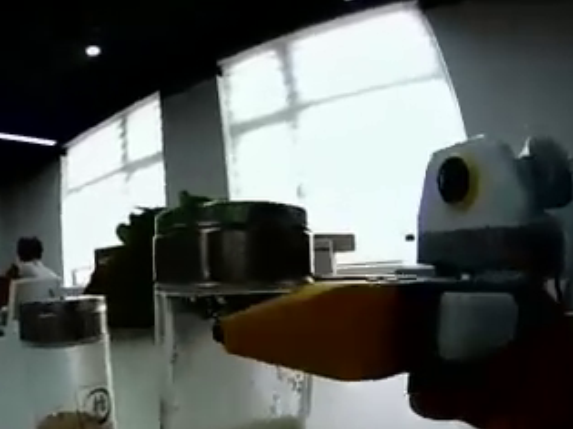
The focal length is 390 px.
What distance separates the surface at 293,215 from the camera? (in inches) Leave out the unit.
4.7
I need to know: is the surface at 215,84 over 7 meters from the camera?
nope
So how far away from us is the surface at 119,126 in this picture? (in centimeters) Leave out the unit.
359.9
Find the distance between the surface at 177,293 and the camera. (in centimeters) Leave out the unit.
10.8
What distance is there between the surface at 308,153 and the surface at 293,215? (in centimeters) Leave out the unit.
256.9
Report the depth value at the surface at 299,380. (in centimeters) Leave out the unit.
11.2
